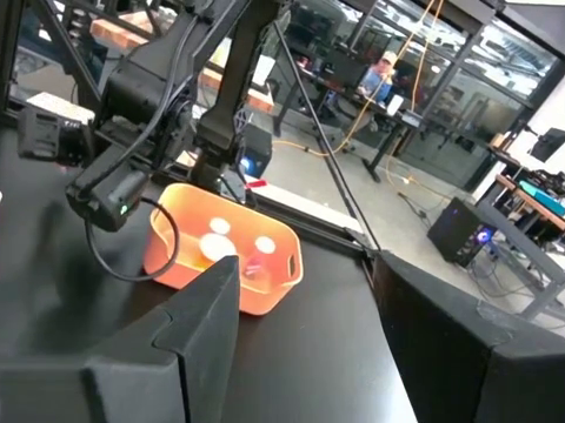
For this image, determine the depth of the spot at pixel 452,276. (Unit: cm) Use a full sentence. Along the camera's viewing axis, the spot at pixel 452,276 is 310.0 centimetres out.
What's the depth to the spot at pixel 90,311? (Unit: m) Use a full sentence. Looking through the camera, the spot at pixel 90,311 is about 0.392 metres away.
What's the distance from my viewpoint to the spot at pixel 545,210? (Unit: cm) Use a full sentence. Along the camera's viewing axis, the spot at pixel 545,210 is 296.9 centimetres out.
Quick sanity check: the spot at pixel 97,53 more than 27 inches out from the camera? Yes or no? Yes.
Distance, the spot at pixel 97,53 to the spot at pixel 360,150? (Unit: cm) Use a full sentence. The straight-line distance between the spot at pixel 97,53 and the spot at pixel 360,150 is 367.6 centimetres.
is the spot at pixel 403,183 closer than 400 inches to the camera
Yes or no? Yes.
